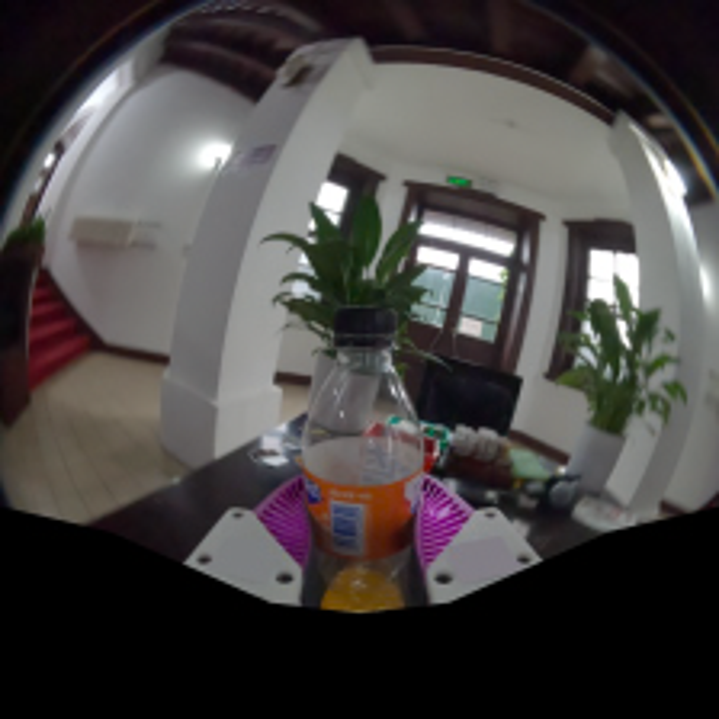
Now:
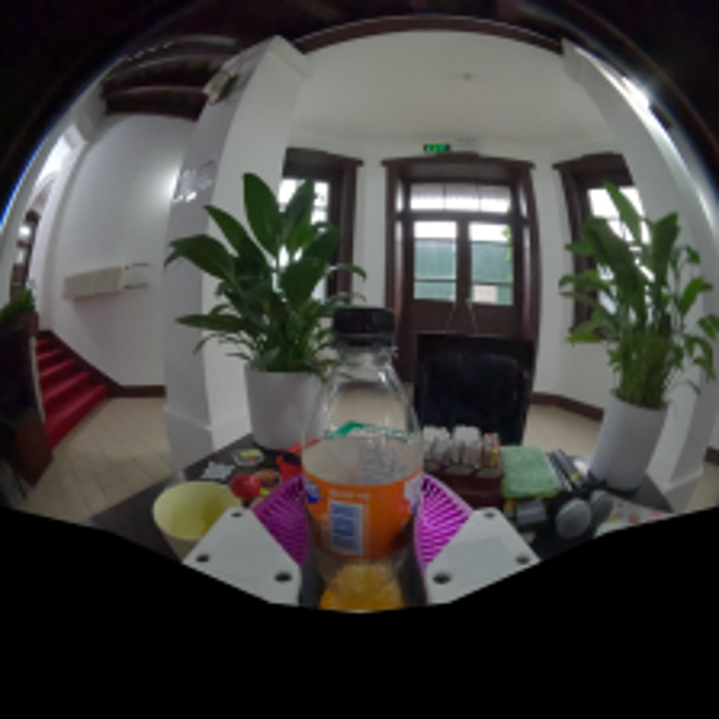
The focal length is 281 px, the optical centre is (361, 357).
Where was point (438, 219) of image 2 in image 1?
[441, 248]
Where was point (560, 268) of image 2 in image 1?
[547, 316]
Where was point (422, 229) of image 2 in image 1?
[424, 254]
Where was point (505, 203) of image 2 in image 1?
[509, 247]
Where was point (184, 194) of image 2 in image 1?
[234, 169]
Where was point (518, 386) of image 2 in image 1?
[507, 414]
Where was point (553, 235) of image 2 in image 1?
[548, 286]
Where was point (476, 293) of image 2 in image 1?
[463, 325]
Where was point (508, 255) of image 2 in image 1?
[501, 295]
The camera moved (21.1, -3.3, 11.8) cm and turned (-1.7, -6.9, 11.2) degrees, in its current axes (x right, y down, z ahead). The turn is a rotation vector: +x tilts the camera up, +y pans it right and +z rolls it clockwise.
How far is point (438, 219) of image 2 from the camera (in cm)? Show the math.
In image 1: (441, 248)
Lens distortion: too large to triangulate
Depth by eye ≈ 326.3 cm
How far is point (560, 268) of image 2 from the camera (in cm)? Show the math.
In image 1: (547, 316)
Lens distortion: too large to triangulate
Depth by eye ≈ 243.4 cm
